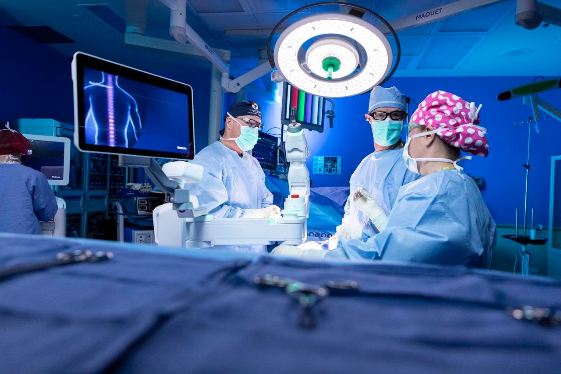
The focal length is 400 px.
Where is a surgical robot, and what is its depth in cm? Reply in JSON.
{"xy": [239, 229], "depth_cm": 177.0}
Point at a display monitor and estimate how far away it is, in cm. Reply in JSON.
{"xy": [130, 110], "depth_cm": 139.3}
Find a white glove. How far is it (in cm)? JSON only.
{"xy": [298, 252], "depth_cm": 157.9}
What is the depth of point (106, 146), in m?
1.31
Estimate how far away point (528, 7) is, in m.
2.01
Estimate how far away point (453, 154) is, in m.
1.75
